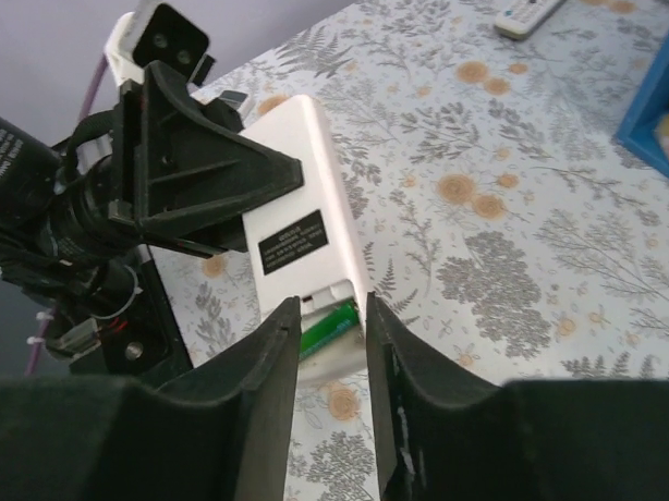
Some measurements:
Do you think the point at (x=178, y=343) or the point at (x=187, y=120) is closer to the camera?
point at (x=187, y=120)
Pick the nearer of the point at (x=429, y=173) and the point at (x=207, y=191).
point at (x=207, y=191)
am i right that the point at (x=554, y=148) is further from camera than the point at (x=297, y=467)
Answer yes or no.
yes
Any idea how far the point at (x=207, y=191) is from the point at (x=178, y=343)? (Unit: centimetres) Just the number.
29.2
What's the depth to the point at (x=421, y=96)? (Unit: centimetres) Just the number.
54.2
